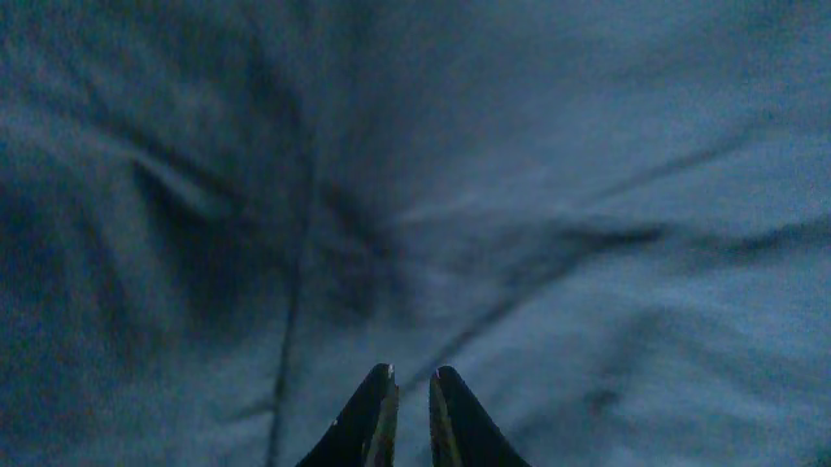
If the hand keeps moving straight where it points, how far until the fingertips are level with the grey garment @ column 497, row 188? about 5.3 cm
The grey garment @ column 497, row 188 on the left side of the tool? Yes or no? no
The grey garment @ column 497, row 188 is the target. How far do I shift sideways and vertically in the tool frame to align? 2.7 cm to the right and 2.9 cm up
